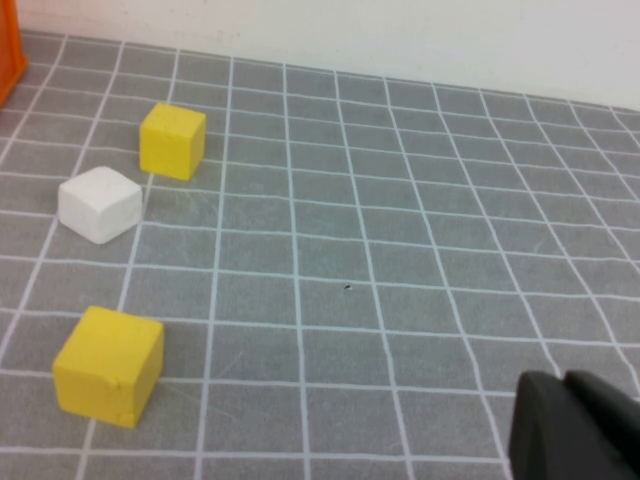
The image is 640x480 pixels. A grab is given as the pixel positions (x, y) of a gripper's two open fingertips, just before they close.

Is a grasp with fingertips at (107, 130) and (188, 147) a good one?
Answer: No

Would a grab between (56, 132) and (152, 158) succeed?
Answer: No

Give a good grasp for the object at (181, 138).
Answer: [[133, 144], [213, 163]]

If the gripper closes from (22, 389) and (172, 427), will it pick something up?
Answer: Yes

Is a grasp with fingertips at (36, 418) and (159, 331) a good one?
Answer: Yes

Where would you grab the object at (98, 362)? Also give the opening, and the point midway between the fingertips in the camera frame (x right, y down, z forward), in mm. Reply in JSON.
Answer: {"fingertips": [[31, 371], [190, 391]], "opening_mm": 72, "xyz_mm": [-95, 59, 283]}

